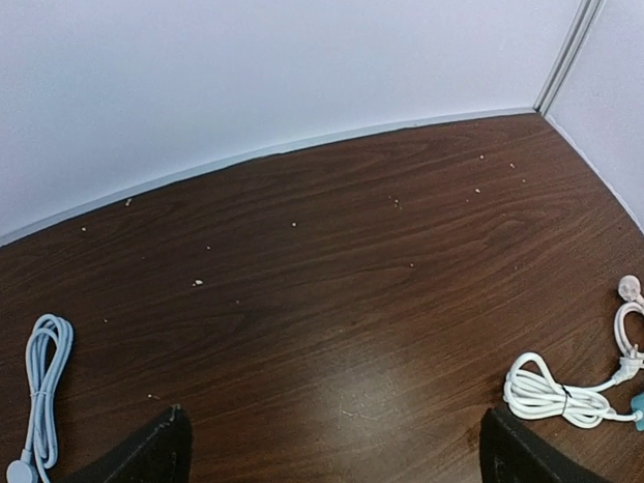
Operator: How far is the spot at pixel 168,174 from me, looking through this camera? (Unit: inches) Roughly is fine.
Robot: 19 inches
Operator: What's the z-distance of the spot at pixel 64,98 from the camera? (Unit: inches) Roughly is fine.
Robot: 13 inches
Operator: Estimate the distance from the camera to the spot at pixel 517,28. (Unit: inches) Roughly is fine.
Robot: 19 inches
Operator: From where this photo was taken, how far away is the spot at pixel 58,386? (Unit: inches) Roughly is fine.
Robot: 12 inches
Operator: At what distance from the camera does the spot at pixel 107,131 appear? (Unit: inches) Roughly is fine.
Robot: 16 inches
